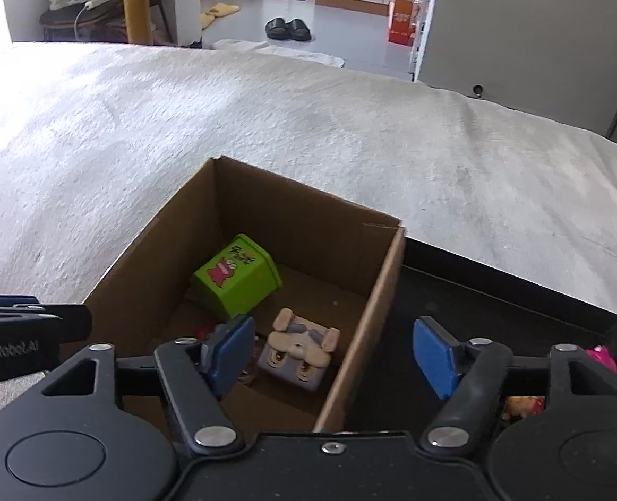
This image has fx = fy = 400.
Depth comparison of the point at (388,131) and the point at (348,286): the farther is the point at (388,131).
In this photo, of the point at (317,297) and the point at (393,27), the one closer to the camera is the point at (317,297).
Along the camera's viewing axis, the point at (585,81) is 122.0 cm out.
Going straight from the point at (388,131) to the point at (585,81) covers 133.5 cm.
